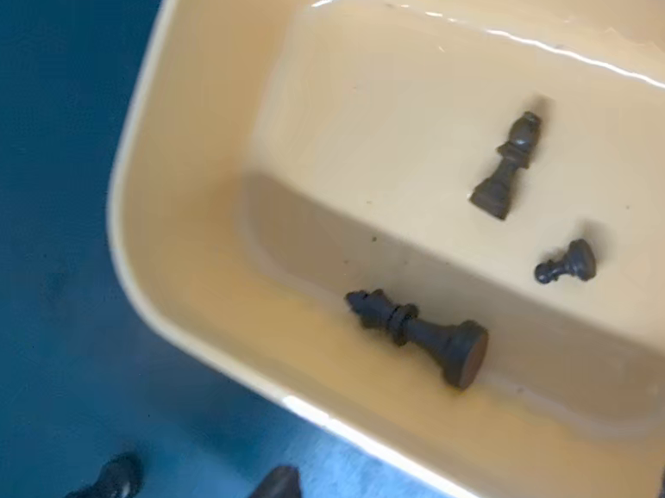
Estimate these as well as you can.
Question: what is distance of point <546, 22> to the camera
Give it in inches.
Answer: 8.6 in

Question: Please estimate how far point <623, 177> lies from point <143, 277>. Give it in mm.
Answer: 197 mm

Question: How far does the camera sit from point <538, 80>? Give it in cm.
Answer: 23.6 cm

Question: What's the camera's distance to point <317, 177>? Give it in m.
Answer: 0.288 m

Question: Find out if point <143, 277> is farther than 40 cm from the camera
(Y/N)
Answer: N

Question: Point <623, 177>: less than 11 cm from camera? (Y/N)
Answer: N

